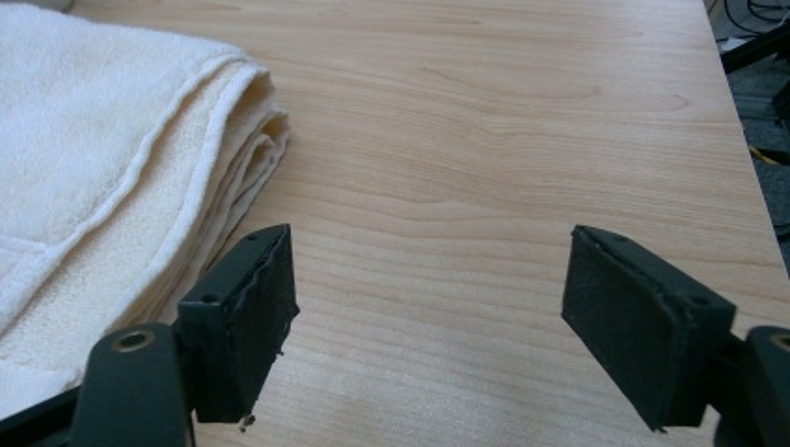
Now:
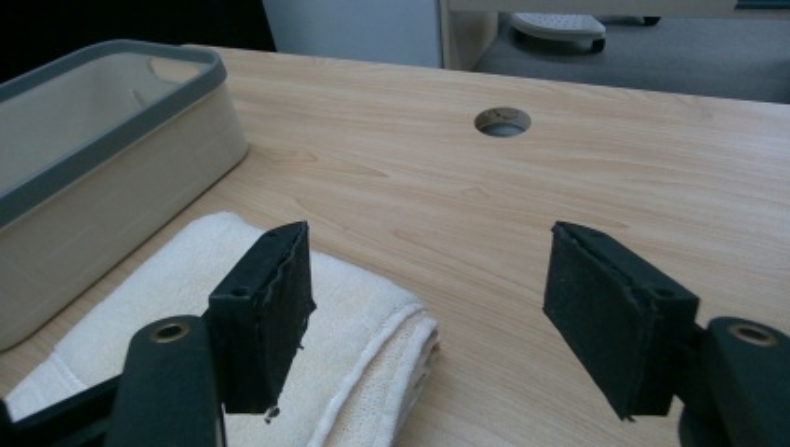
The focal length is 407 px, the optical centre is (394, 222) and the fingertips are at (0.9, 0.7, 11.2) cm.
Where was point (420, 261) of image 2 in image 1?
[277, 73]
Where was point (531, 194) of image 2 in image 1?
[390, 8]
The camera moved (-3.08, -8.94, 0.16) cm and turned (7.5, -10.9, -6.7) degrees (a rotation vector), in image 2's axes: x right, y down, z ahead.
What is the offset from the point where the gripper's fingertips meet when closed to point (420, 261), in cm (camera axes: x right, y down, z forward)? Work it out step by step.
Match in image 1: (277, 73)
Lens distortion: small
With the camera's turn undone = (277, 73) rotated by (-7.5, 10.9, 6.7) degrees = (374, 127)
Shift in y = 127 - 261 = -134 px
Pixels from centre = 127 - 222 = -95 px
Depth = (focal length * move down - pixels from centre * move ahead) / shift = (407 * (-8.94) - (-95) * 0.16) / (-134) = (-3638.58 - (-15.2)) / (-134) = -3623.38 / (-134) = 27.0 cm
Right of the camera = (x - centre x) * depth / focal length = (420 - 394) * 27.0 / 407 = 1.7 cm
Down from the camera = (y - centre y) * depth / focal length = (261 - 222) * 27.0 / 407 = 2.6 cm
From the fingertips = (right, down, depth) - fingertips = (1.7, 2.6, 27.0) - (0.9, 0.7, 11.2) = (0.8, 1.9, 15.8) cm
Between the fingers? no
